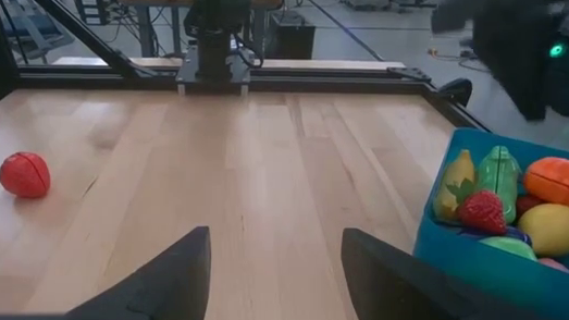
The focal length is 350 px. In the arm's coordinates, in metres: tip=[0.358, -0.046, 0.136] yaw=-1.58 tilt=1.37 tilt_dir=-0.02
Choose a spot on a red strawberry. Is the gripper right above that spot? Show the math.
Red strawberry: pixel (481, 213)
Spot straight below the gripper: below the image
Gap right in the image ≈ 0.191 m
Gap up in the image ≈ 0.147 m
Image right, in the arm's axes = (cos(yaw), sin(yaw)) = (cos(-1.58), sin(-1.58)) = (-0.009, -1.000)
Image up, in the arm's axes = (-sin(yaw), cos(yaw)) = (1.000, -0.009)
Move = gap right · image right + gap up · image up = 0.191 · (-0.009, -1.000) + 0.147 · (1.000, -0.009) = (0.145, -0.192) m
Target = tip + move = (0.358, -0.046) + (0.145, -0.192) = (0.503, -0.238) m
Distance to move = √(0.145² + (-0.192)²) = 0.241 m
Lined up (within 0.02 m)? 0.241 ≥ 0.02, so no
